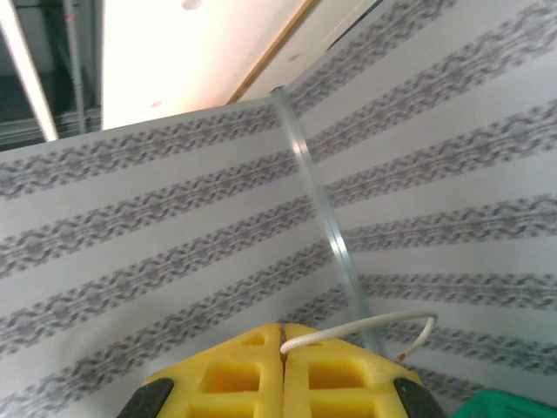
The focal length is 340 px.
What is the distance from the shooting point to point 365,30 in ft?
2.26

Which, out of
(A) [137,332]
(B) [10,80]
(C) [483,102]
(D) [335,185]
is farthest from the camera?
(B) [10,80]

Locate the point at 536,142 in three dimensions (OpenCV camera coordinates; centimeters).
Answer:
(39.6, -10.8, 52.0)

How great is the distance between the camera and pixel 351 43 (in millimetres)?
729

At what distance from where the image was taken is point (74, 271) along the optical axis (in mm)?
671

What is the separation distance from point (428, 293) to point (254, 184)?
495 millimetres

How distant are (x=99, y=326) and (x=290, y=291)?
0.44 metres

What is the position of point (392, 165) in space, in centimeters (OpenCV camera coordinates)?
(25.0, -10.3, 75.0)

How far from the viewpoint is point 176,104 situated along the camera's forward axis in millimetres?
3509

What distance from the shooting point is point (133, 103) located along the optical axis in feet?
10.43

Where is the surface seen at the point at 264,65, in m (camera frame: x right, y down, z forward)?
(-0.145, -1.461, 3.396)

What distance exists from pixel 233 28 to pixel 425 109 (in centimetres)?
247.4

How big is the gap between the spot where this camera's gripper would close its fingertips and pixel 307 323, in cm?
85.5

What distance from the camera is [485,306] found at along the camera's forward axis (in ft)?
2.24

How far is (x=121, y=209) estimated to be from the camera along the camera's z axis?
28.57 inches

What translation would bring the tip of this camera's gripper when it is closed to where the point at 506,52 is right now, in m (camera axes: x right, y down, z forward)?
(0.344, -0.278, 0.420)

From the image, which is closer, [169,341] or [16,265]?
[16,265]

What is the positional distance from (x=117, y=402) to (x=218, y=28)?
264.7 centimetres

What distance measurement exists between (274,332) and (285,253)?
0.82 m

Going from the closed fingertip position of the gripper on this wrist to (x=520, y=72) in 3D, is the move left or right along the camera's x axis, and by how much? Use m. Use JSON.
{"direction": "right", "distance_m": 0.362}

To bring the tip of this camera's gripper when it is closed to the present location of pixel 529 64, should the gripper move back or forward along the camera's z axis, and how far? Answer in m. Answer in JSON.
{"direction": "forward", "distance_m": 0.402}

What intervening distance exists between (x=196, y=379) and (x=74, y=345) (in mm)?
738

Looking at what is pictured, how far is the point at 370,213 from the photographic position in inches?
33.49

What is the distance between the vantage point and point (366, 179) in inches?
32.44

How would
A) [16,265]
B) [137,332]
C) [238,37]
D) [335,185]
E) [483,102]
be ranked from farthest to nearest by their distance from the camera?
[238,37] > [335,185] > [137,332] > [16,265] > [483,102]

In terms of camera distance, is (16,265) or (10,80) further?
(10,80)

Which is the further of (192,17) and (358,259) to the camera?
(192,17)
